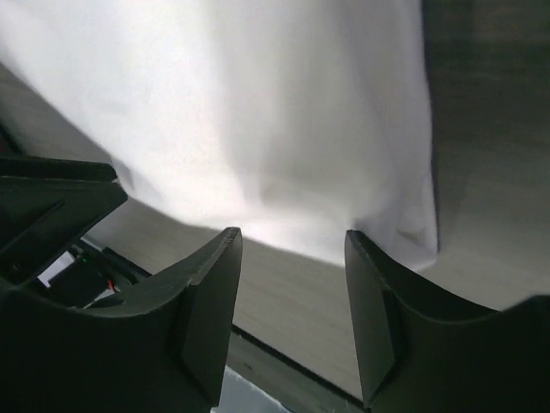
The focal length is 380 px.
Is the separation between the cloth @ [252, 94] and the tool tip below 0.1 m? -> Yep.
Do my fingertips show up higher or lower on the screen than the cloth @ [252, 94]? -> Lower.
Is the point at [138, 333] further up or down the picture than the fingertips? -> Down.
